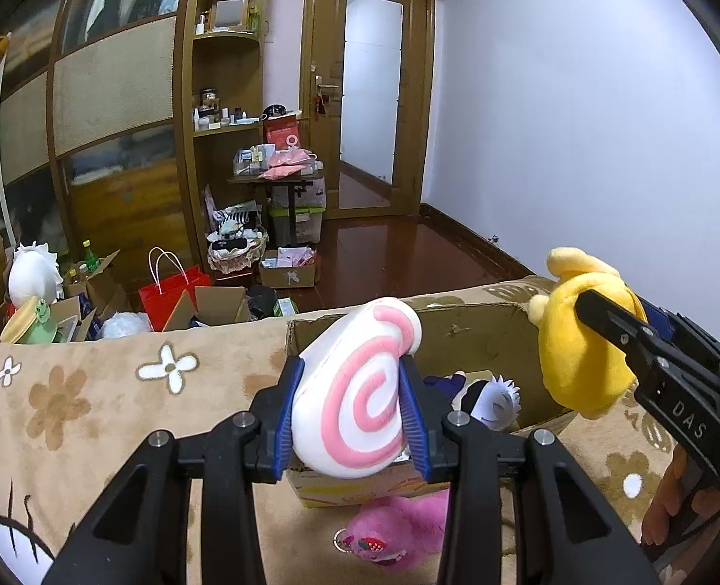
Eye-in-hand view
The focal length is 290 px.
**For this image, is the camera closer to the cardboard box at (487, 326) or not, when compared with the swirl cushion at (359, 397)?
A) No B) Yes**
A

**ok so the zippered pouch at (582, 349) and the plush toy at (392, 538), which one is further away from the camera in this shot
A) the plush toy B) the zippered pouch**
A

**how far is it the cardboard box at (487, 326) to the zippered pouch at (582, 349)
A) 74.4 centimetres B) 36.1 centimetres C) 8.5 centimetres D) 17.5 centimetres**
D

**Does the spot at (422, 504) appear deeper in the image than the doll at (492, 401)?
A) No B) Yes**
A

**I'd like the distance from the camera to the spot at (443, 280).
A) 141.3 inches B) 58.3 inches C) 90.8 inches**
B

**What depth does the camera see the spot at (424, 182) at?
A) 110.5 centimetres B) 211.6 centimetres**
B

